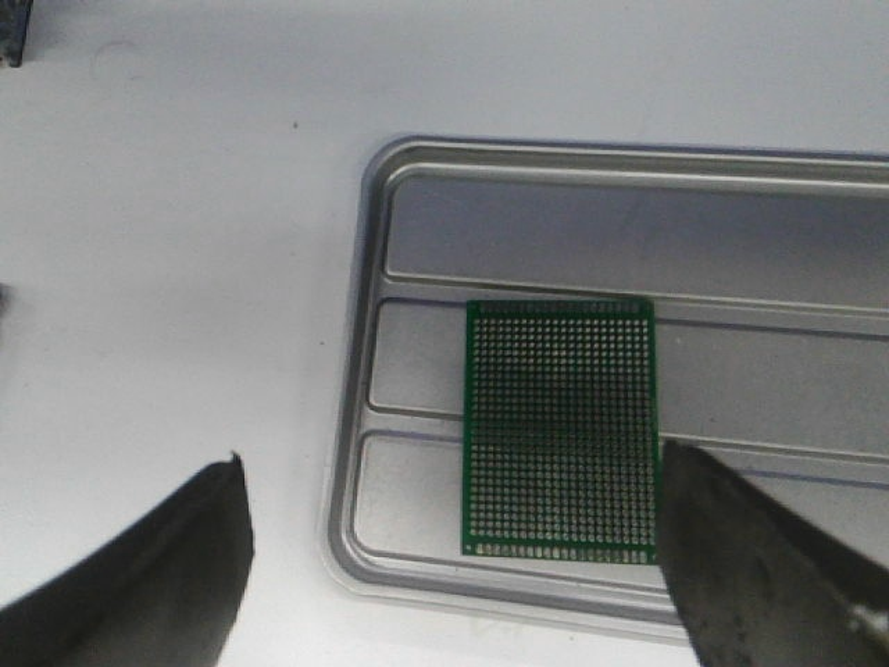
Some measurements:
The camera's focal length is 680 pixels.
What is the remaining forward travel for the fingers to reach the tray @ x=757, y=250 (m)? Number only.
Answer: 0.118
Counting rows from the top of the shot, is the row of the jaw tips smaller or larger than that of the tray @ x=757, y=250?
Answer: larger
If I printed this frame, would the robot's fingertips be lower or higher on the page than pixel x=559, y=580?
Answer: higher
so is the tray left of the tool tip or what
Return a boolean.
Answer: false
